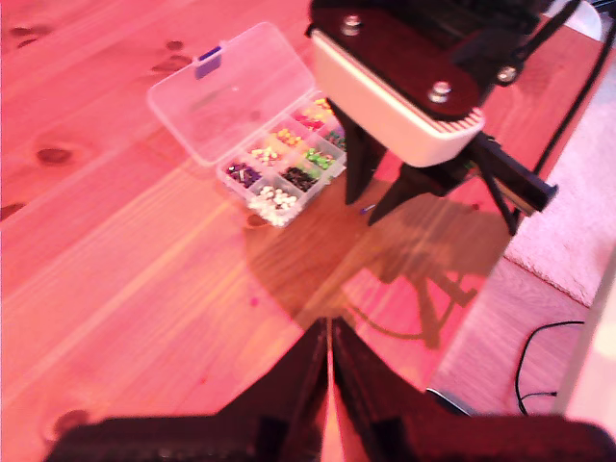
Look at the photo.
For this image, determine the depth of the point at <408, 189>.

259mm

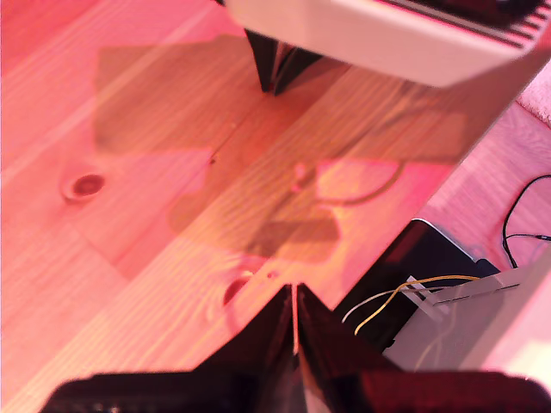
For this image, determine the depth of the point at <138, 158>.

216mm

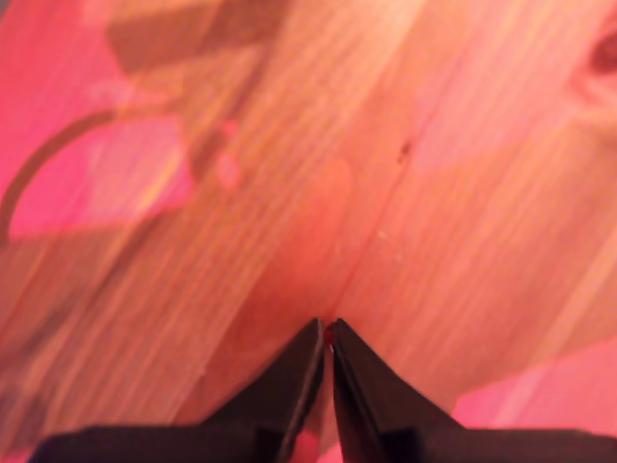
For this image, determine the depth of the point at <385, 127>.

127mm

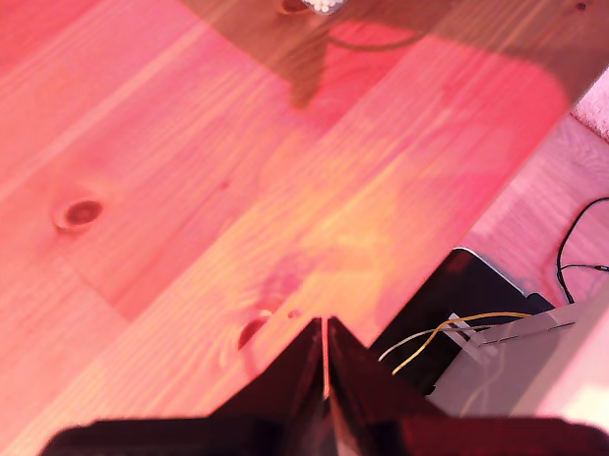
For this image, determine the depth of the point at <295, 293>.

209mm

